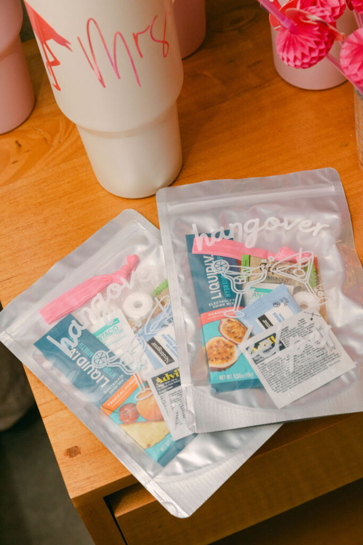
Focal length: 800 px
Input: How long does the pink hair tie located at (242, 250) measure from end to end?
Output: 10.1cm.
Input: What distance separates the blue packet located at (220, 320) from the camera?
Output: 66.2cm.
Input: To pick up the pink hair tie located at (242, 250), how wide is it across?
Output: 1.4cm.
